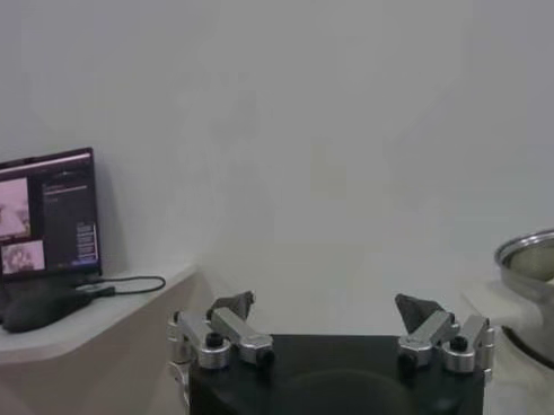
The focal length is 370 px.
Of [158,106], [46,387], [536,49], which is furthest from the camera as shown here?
[46,387]

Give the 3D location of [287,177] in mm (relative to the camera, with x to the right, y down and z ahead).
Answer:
(20, -55, 689)

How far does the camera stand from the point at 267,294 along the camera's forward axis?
28.23 inches

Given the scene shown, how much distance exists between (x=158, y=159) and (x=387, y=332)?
1.791 ft

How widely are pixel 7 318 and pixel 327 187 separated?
1.622ft

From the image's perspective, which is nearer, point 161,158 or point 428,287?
point 428,287

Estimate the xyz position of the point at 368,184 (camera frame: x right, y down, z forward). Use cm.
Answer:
(16.5, -4.2, 65.7)

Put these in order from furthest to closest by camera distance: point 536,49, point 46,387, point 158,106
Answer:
point 46,387 > point 158,106 > point 536,49

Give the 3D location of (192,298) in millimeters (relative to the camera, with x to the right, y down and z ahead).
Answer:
(-165, 180, 752)

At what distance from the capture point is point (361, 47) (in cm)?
64.0

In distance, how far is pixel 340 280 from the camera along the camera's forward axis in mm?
684

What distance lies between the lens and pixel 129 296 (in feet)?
1.858

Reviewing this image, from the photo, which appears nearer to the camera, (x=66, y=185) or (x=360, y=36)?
(x=360, y=36)

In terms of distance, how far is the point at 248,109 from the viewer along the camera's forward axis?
2.281 feet

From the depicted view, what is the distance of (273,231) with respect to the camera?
27.69 inches

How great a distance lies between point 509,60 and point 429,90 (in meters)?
0.138

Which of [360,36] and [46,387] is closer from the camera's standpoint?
[360,36]

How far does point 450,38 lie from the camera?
1.985ft

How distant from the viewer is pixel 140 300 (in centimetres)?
54.4

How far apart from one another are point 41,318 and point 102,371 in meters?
0.398

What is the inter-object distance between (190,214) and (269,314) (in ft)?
0.804

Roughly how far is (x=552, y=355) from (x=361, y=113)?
0.470 meters

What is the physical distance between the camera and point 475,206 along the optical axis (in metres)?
0.617
